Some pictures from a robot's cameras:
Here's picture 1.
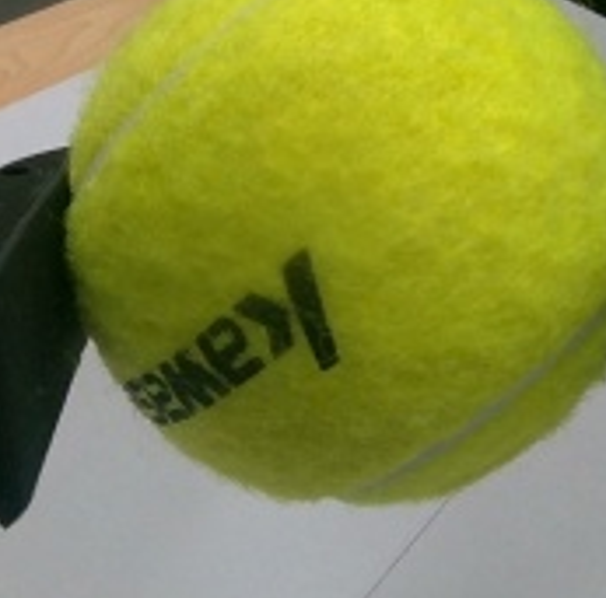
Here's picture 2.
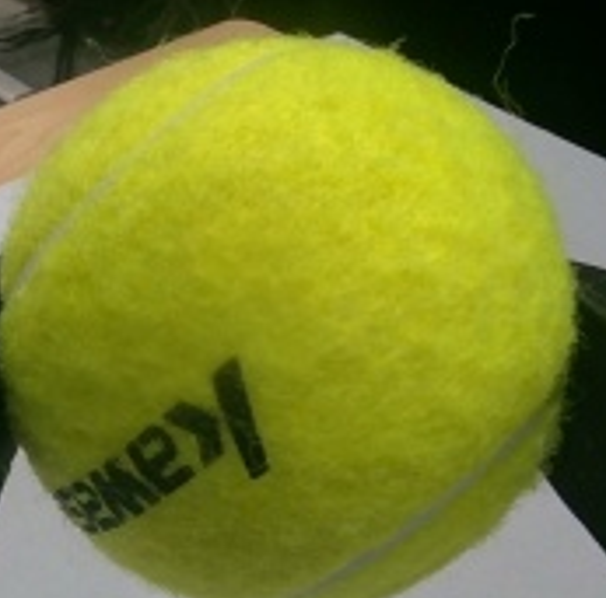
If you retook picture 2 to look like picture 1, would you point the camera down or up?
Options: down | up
down
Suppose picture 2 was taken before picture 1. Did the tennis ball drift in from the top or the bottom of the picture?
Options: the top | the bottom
the bottom
